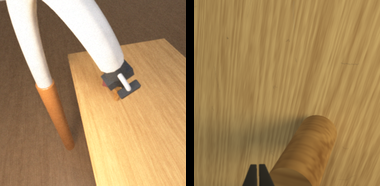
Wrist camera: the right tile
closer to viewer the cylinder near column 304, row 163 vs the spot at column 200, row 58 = cylinder near column 304, row 163
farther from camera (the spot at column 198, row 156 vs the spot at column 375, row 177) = spot at column 198, row 156
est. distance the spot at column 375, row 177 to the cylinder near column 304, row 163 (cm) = 8.0
